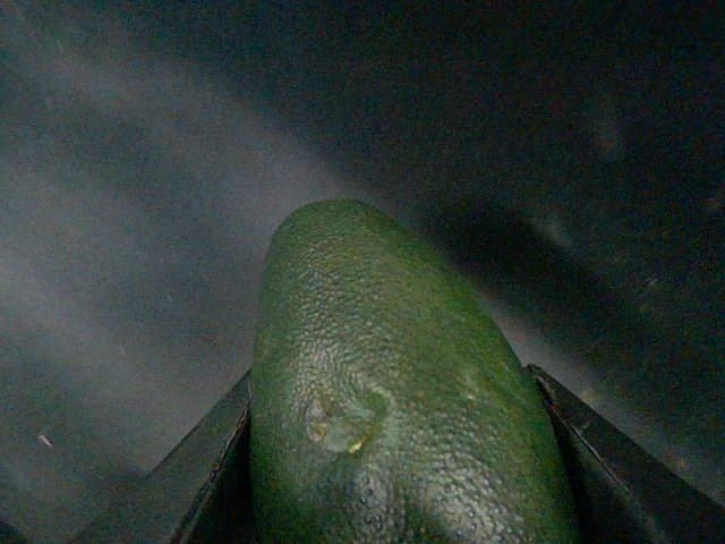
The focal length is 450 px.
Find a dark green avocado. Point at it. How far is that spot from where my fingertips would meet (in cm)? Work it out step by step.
Where the fingertips would meet: at (398, 378), depth ≈ 10.0 cm
Dark green avocado: at (401, 427), depth ≈ 6.1 cm
Forward = object depth - fingertip depth = 6.1 - 10.0 = -3.9 cm
Right of the fingertips ≈ -0.3 cm
Down from the fingertips ≈ -0.2 cm
Total distance = sqrt(forward^2 + right^2 + down^2) = sqrt((-3.9)^2 + (-0.3)^2 + (-0.2)^2) = 3.9 cm
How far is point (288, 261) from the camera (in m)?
0.079
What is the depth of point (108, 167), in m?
0.159
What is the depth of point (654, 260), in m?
0.150
